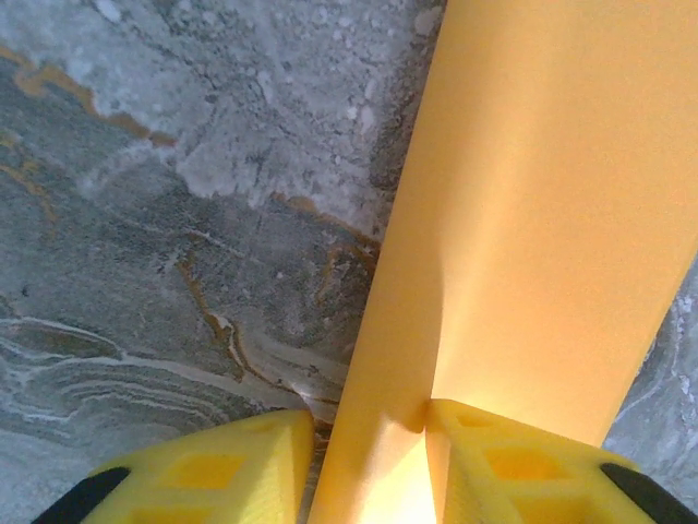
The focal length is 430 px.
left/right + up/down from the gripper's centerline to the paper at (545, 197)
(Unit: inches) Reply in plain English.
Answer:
Roughly 1.5 inches to the right and 1.8 inches up.
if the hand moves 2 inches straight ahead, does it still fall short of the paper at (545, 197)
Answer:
No.
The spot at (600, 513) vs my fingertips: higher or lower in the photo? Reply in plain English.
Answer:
In the photo, the spot at (600, 513) appears lower than the fingertips.
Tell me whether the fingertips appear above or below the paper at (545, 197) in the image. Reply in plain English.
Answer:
The fingertips appear below the paper at (545, 197) in the image.
